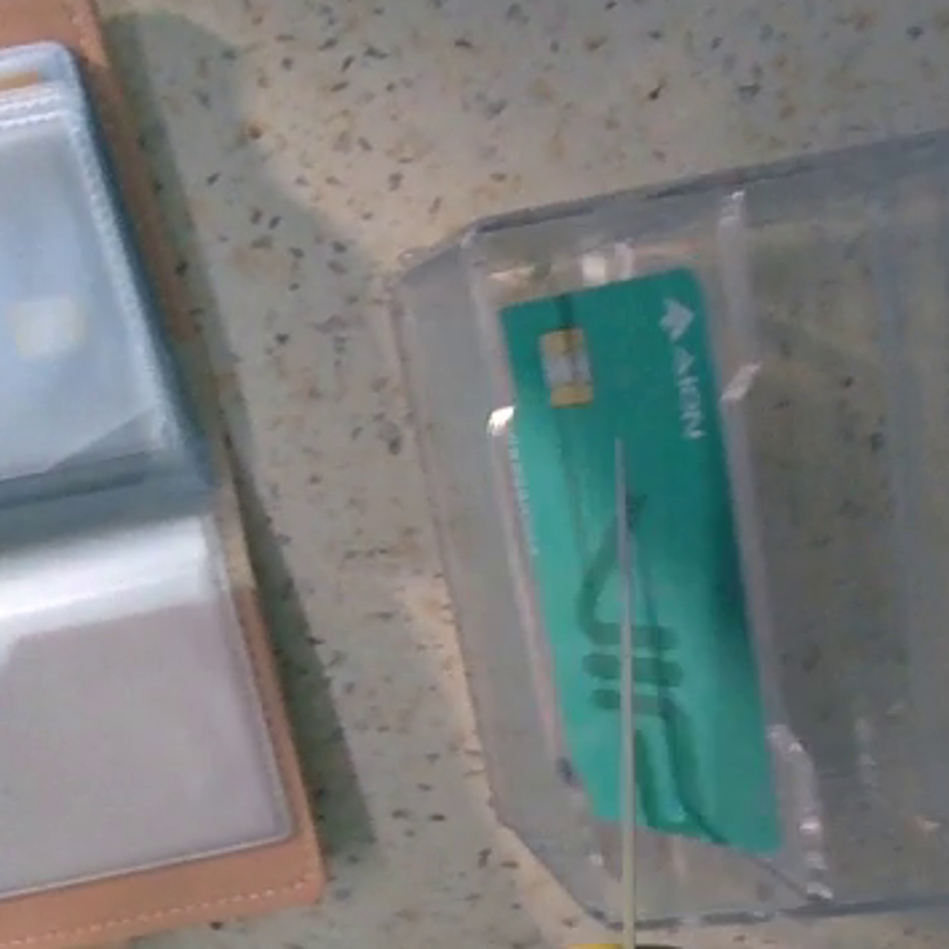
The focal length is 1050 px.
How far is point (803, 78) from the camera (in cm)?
17.2
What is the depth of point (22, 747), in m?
0.181
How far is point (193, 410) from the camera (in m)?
0.177
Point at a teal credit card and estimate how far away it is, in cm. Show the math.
Pixel: (610, 362)
Edge pixels: (597, 288), (671, 833)
Size in the image = √((671 − 597)² + (833 − 288)²) = 550 px
Physical size ≈ 8.4 cm
Distance from the camera = focal length × physical size ÷ size in the image = 1050 × 8.4 ÷ 550 = 16.0 cm
